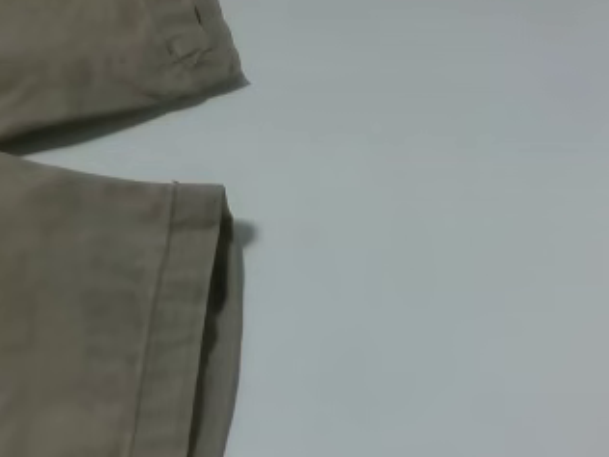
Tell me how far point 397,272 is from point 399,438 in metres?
0.075

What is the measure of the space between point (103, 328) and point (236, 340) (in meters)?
0.050

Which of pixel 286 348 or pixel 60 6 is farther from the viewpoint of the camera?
pixel 60 6

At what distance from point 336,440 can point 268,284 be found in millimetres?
76

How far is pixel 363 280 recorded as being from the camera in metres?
0.438

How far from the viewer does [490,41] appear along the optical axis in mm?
549

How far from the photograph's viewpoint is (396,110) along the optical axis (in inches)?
20.12

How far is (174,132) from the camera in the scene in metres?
0.498

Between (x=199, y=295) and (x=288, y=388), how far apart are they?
56 millimetres

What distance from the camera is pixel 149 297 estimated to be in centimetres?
44.0

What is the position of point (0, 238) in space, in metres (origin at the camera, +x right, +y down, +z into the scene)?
(-0.119, 0.004, 0.451)

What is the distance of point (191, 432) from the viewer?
40.8 cm

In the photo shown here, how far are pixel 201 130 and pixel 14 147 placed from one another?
8.2 cm

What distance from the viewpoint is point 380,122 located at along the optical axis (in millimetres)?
504

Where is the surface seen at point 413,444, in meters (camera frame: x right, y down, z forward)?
(0.036, 0.072, 0.388)

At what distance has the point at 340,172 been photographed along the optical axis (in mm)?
480

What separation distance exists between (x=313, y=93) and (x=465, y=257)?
4.50 inches

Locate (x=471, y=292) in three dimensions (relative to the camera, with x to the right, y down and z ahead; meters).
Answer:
(0.062, 0.024, 0.436)

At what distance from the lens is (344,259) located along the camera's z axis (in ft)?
1.462

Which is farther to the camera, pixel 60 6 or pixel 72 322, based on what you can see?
pixel 60 6

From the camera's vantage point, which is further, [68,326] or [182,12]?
[182,12]
